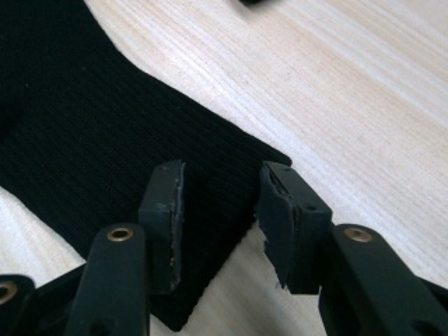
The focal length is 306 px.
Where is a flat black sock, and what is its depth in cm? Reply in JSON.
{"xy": [73, 126], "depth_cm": 11.3}
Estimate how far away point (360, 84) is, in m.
0.13
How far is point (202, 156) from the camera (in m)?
0.10
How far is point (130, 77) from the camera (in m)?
0.12
